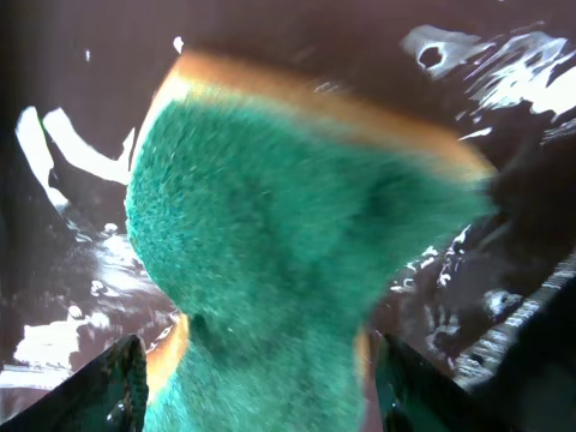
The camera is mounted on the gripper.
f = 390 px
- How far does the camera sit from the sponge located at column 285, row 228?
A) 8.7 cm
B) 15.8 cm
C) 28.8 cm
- A
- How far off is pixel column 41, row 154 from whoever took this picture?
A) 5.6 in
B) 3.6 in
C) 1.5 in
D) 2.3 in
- B
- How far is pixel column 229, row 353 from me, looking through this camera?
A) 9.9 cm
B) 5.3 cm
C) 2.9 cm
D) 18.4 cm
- A
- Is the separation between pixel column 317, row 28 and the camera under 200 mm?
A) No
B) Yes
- B
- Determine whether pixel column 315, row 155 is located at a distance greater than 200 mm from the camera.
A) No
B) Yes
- A
